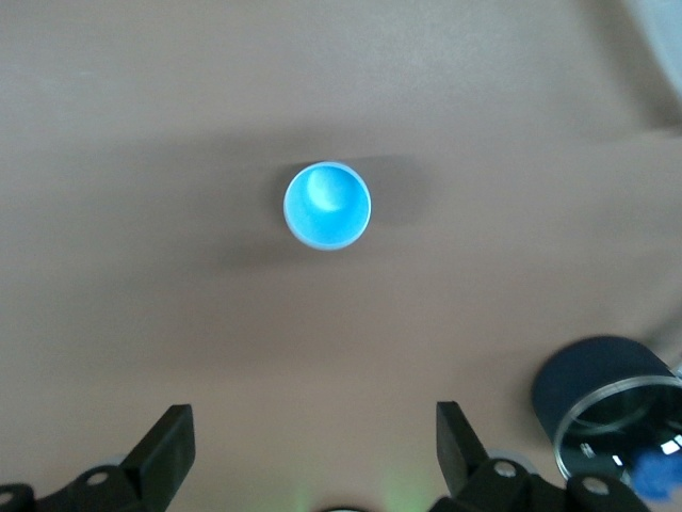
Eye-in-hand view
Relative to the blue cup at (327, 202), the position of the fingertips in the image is lower.
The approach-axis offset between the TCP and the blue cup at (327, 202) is 0.286 m.
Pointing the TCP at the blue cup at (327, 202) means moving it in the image up.
